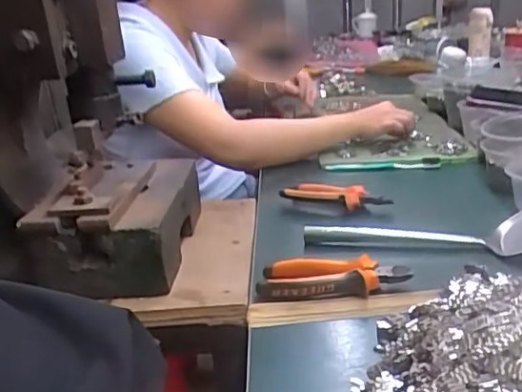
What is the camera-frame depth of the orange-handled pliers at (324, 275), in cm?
56.9
